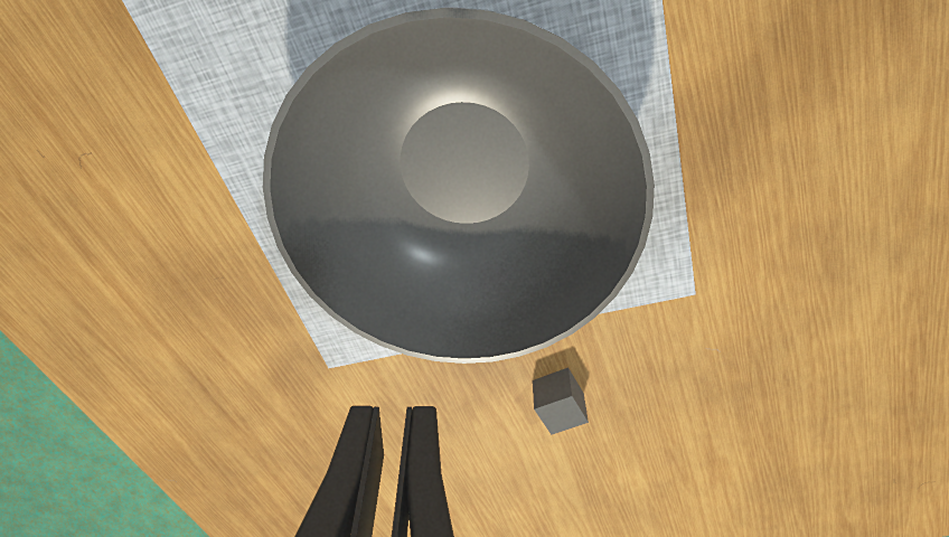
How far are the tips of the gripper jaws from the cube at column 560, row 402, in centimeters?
20.5 cm

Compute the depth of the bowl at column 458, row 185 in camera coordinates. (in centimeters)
28.8 cm

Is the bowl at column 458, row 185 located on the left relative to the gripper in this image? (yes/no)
No

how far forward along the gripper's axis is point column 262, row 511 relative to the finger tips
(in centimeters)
17.0 cm

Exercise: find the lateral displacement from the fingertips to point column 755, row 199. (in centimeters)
Right by 16.3 cm

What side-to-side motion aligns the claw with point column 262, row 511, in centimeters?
Left by 14.2 cm

